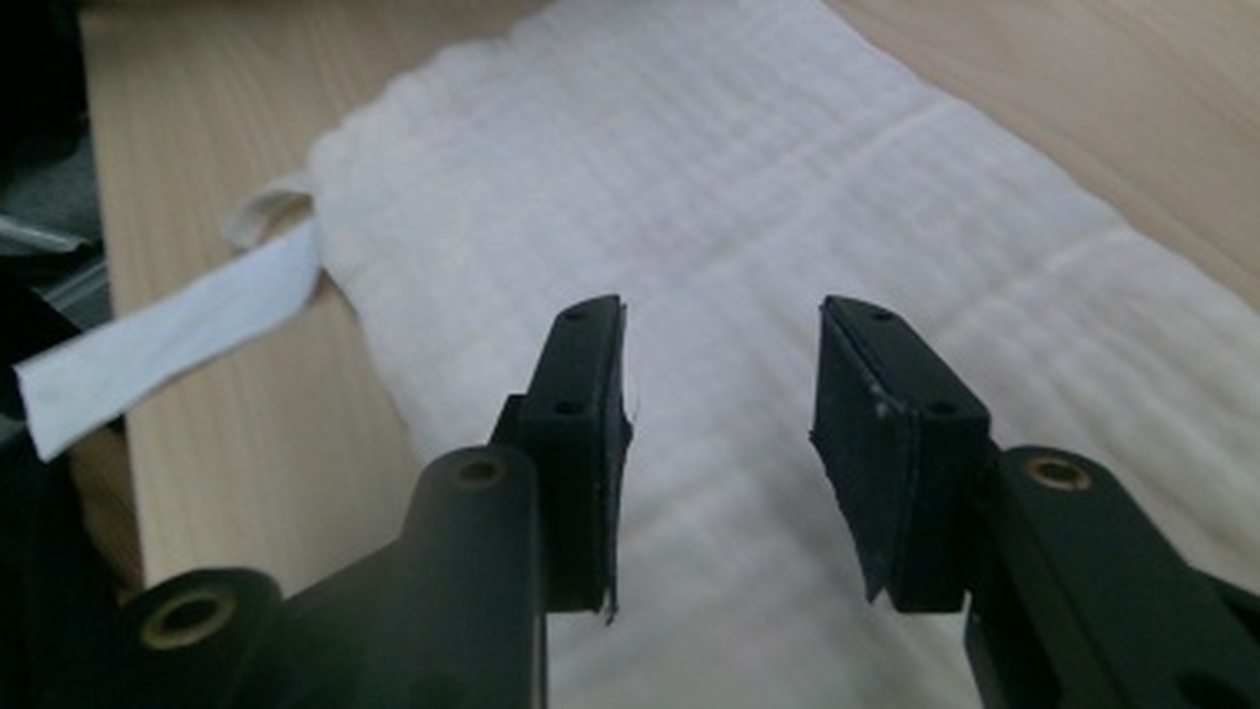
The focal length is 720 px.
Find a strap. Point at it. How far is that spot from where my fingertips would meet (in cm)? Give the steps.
Where the fingertips would meet: pixel (715, 352), depth ≈ 11.2 cm
Strap: pixel (157, 339), depth ≈ 20.0 cm
Ahead = object depth - fingertip depth = 20.0 - 11.2 = 8.8 cm
Right of the fingertips ≈ -14.9 cm
Down from the fingertips ≈ 0.2 cm
Straight-line distance = √(ahead² + right² + down²) = √(8.8² + (-14.9)² + 0.2²) = 17.3 cm
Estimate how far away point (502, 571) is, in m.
0.056
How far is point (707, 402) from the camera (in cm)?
15.0
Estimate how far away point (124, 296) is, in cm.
21.2
